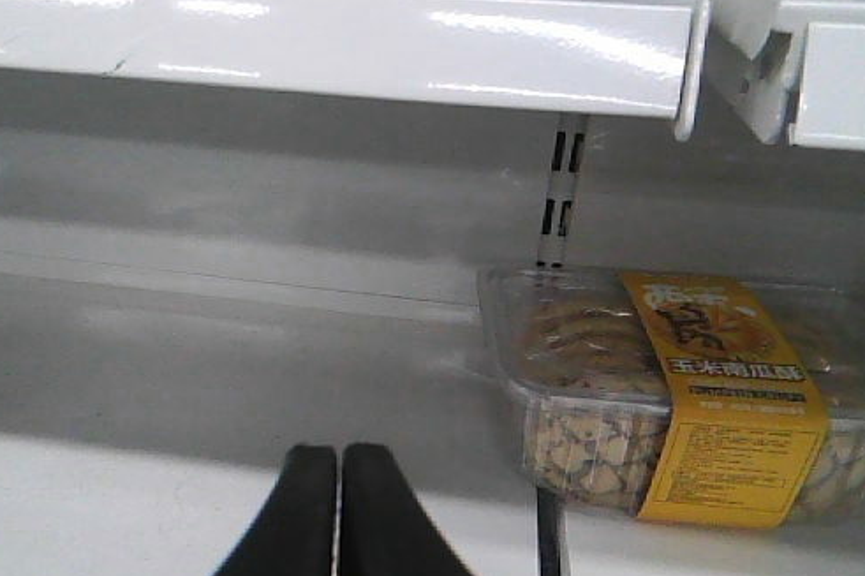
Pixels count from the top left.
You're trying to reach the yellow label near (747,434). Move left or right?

right

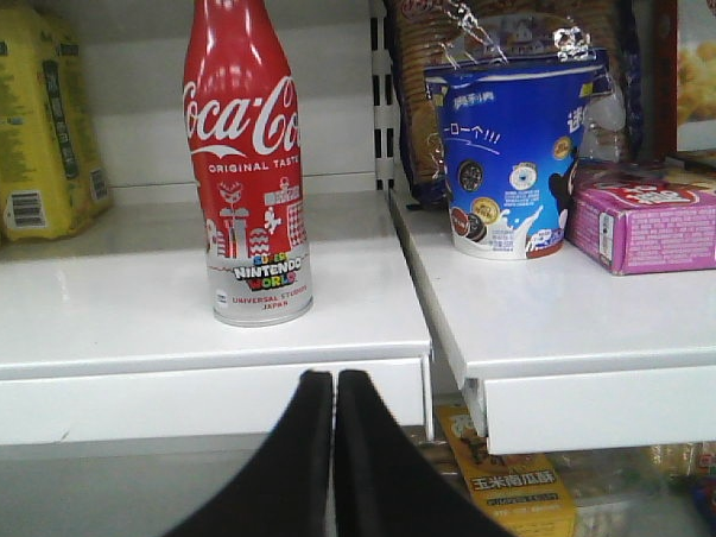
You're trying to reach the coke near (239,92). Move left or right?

left

